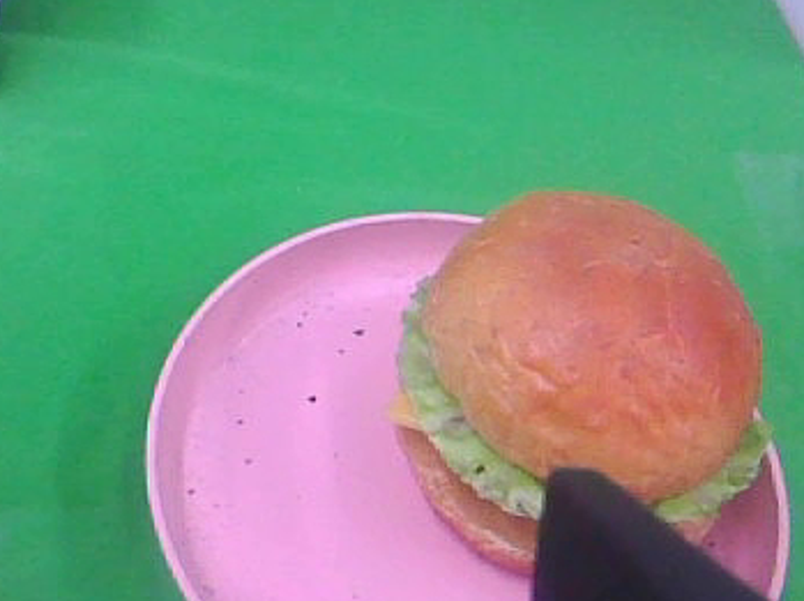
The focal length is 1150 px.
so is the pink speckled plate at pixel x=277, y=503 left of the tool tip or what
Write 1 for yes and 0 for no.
0

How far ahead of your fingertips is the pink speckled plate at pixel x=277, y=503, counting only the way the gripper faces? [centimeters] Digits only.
24.1

